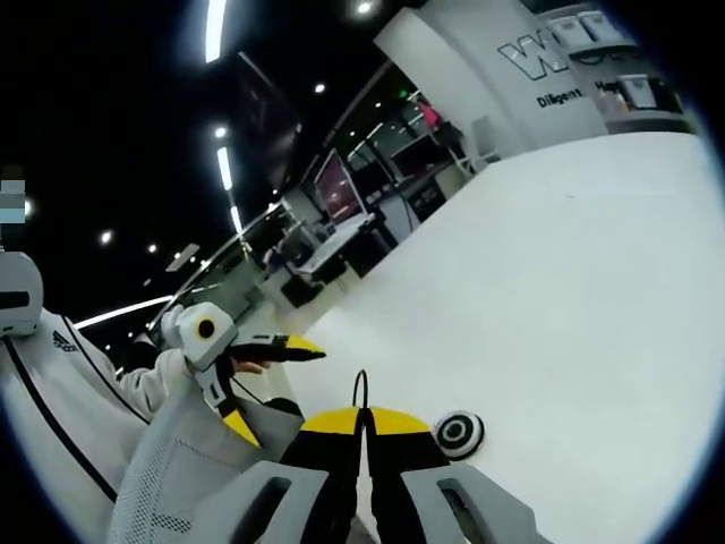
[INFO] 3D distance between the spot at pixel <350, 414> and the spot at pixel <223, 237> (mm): 5377
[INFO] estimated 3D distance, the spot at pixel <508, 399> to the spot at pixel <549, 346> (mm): 66
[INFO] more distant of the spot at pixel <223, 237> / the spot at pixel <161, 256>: spot at pixel <223, 237>
